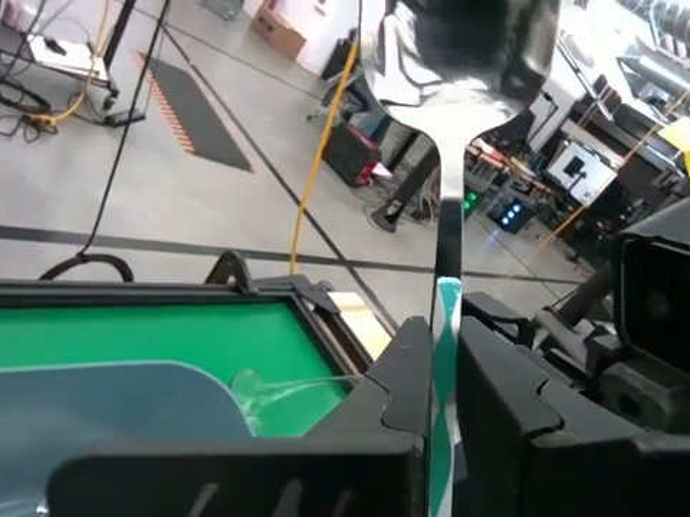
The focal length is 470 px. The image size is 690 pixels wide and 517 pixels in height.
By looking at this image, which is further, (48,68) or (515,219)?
(515,219)

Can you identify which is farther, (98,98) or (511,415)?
(98,98)

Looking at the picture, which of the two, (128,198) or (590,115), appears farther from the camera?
(590,115)

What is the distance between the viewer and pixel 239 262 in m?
0.652

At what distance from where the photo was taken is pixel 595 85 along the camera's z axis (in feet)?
15.078

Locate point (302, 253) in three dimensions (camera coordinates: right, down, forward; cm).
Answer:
(-23.7, -2.8, 273.3)

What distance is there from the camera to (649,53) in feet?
14.098

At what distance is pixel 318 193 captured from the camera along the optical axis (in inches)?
139.35

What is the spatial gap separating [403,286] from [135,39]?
2776mm

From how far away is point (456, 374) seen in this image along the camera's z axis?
3.50 inches

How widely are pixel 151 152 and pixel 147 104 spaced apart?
61.5 centimetres

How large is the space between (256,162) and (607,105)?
12.164ft

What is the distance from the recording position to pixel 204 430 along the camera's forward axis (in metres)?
0.342

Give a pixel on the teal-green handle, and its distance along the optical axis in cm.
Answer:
(443,329), 9.4 cm

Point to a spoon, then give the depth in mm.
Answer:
(447, 187), 103 mm

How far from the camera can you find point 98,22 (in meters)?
3.080

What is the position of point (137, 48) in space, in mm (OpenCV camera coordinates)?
(-1524, -1557, 3608)

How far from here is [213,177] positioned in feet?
9.142

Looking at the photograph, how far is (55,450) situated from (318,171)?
12.090ft
